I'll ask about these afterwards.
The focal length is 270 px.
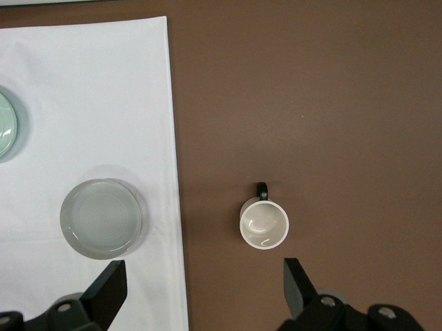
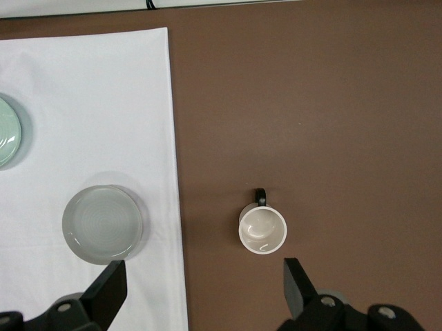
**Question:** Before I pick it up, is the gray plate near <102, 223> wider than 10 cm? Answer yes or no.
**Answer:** Yes

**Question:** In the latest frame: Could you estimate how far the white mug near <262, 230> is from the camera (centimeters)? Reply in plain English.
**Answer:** Depth: 60.1 cm.

